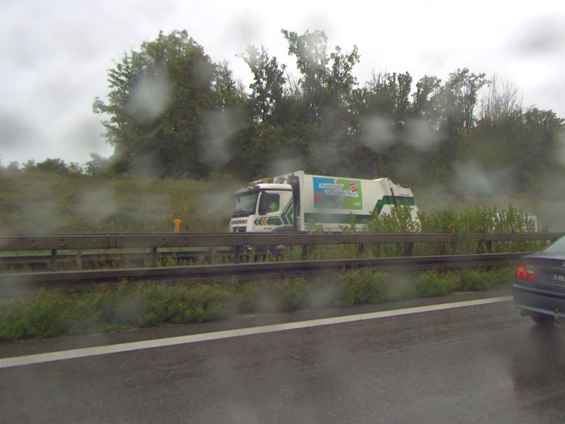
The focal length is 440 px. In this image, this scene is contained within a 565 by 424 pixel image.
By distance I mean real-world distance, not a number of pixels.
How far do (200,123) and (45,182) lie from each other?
23807 millimetres

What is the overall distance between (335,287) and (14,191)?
29432 mm

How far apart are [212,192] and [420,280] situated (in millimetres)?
30487

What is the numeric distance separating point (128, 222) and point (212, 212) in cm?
646

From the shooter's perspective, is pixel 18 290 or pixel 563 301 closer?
pixel 563 301

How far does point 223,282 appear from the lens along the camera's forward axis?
271 inches

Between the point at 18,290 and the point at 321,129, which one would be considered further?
the point at 321,129

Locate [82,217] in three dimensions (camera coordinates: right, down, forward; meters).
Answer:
(-12.69, 0.37, 28.72)

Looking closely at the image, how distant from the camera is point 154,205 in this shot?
3255 centimetres

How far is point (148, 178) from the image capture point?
3810cm

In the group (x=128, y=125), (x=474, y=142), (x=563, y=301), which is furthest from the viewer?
(x=474, y=142)

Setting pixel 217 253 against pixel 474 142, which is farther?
pixel 474 142

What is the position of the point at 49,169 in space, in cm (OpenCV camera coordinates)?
(-1801, -316, 3508)

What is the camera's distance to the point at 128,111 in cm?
4472

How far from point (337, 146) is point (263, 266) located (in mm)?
56582

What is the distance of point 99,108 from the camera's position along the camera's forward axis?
45.5 m

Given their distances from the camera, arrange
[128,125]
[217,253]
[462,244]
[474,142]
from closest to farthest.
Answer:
[217,253]
[462,244]
[128,125]
[474,142]

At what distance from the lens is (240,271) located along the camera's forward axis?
7.15 meters

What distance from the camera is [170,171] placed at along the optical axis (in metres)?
47.0

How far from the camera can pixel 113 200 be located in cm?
3067

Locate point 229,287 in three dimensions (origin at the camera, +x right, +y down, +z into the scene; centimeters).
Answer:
(-82, 112, 688)

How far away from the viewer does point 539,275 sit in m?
5.09

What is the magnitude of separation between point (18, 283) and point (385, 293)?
572 cm
